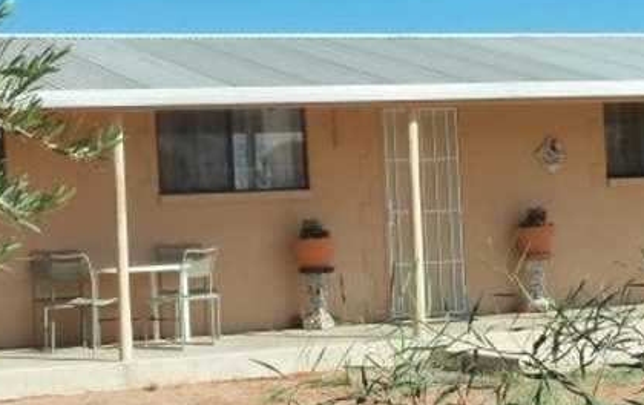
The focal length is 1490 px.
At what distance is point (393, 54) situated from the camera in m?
16.7

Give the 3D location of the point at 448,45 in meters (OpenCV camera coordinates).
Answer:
(1.51, -1.88, 17.78)

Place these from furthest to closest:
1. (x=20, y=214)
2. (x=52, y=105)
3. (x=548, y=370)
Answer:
(x=52, y=105) > (x=548, y=370) > (x=20, y=214)

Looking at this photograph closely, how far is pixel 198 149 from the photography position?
14.7 meters

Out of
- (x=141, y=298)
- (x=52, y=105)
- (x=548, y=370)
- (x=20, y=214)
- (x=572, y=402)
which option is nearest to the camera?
(x=20, y=214)

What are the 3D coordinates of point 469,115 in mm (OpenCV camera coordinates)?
(1579, -925, 15899)

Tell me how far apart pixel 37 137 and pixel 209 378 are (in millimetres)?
9449

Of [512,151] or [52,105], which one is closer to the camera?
[52,105]

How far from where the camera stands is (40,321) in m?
14.0

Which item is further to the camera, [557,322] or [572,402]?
[572,402]

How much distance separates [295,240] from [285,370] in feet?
7.35

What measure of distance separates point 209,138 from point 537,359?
364 inches

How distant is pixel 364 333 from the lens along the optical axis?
1404cm

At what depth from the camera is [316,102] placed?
45.0 feet

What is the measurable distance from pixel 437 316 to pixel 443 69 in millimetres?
2578

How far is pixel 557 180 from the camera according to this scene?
16389mm

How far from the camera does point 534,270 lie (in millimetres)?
15939

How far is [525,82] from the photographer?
1488 centimetres

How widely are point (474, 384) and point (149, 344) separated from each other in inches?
322

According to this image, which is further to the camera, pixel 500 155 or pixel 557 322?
pixel 500 155

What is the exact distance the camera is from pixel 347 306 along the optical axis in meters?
15.2

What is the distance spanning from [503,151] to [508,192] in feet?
1.48

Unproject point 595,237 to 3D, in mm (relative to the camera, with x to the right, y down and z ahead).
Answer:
(3040, 383, 16573)
